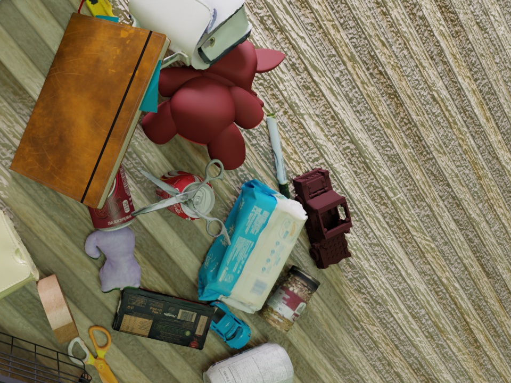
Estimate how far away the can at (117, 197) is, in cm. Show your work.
Edge pixels: (117, 172), (130, 223)
Physical size across the view ~ 7.6 cm
Apparent size = sqrt((130 - 117)**2 + (223 - 172)**2) = 53 px
Focal length ~ 490 px
Depth = focal length * physical size / apparent size = 490 * 7.6 / 53 = 70.3 cm
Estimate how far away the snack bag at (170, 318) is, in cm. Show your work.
Edge pixels: (117, 307), (209, 328)
Physical size across the view ~ 14.9 cm
Apparent size = sqrt((209 - 117)**2 + (328 - 307)**2) = 94 px
Depth = focal length * physical size / apparent size = 490 * 14.9 / 94 = 77.7 cm
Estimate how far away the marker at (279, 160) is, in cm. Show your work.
Edge pixels: (270, 113), (285, 196)
Physical size across the view ~ 14.0 cm
Apparent size = sqrt((285 - 270)**2 + (196 - 113)**2) = 84 px
Depth = focal length * physical size / apparent size = 490 * 14.0 / 84 = 81.7 cm
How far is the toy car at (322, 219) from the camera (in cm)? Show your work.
Edge pixels: (312, 170), (338, 263)
Physical size across the view ~ 16.4 cm
Apparent size = sqrt((338 - 312)**2 + (263 - 170)**2) = 97 px
Depth = focal length * physical size / apparent size = 490 * 16.4 / 97 = 82.8 cm
